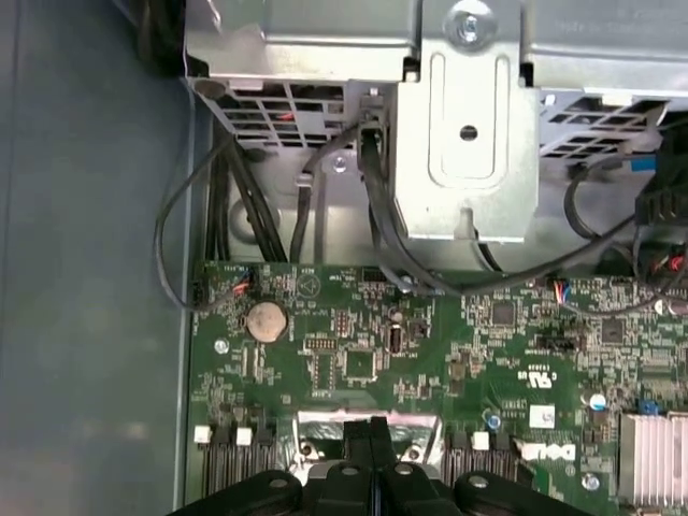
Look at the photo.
- Estimate the distance between the camera and the surface at column 205, row 170. Measure in cm.
- 23.4 centimeters
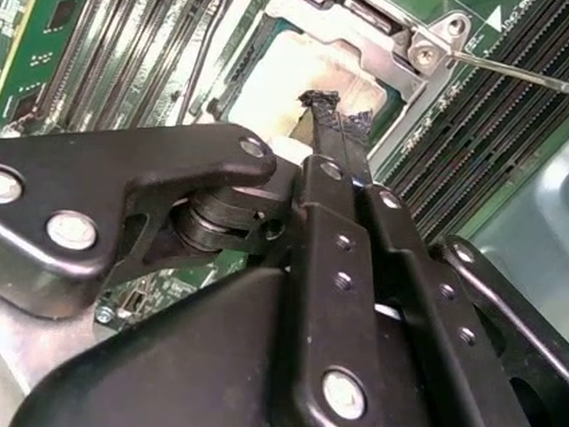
- Estimate the distance between the camera and the surface at column 440, row 202. Measure in cm.
- 20.6 centimeters
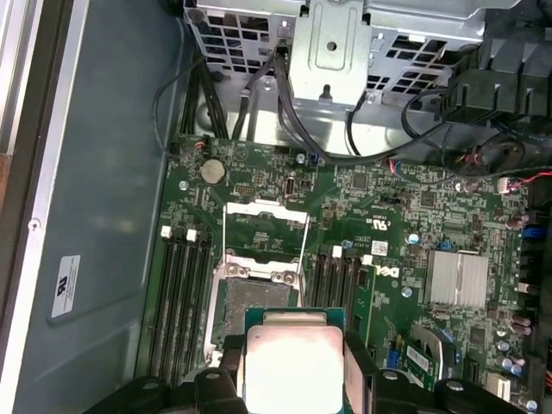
- Estimate the distance between the camera and the surface at column 454, row 191. Measure in cm.
- 28.6 centimeters
